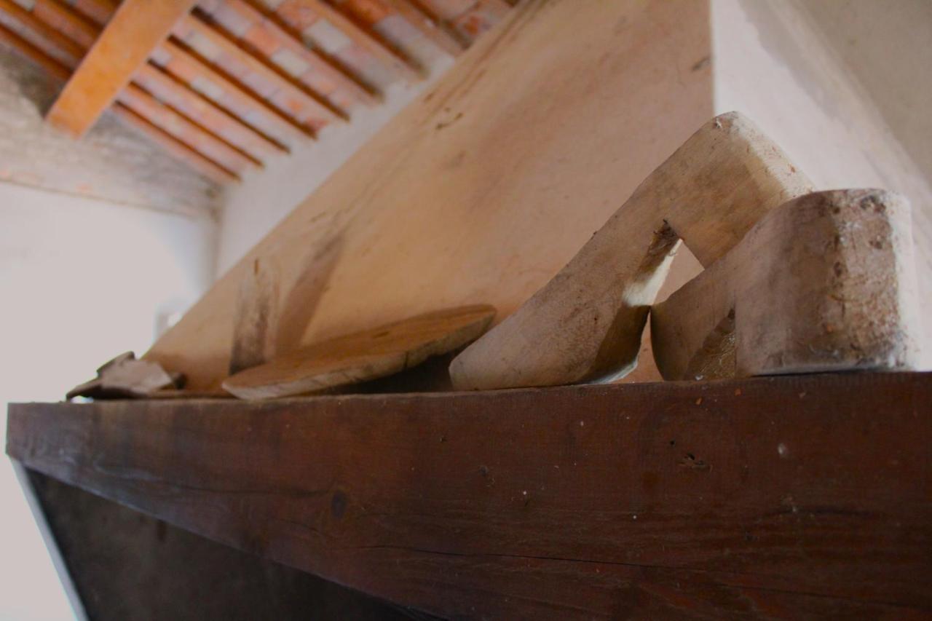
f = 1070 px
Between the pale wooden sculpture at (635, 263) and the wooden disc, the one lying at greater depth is the wooden disc.
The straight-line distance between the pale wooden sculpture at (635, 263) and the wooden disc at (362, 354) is 43.8 cm.
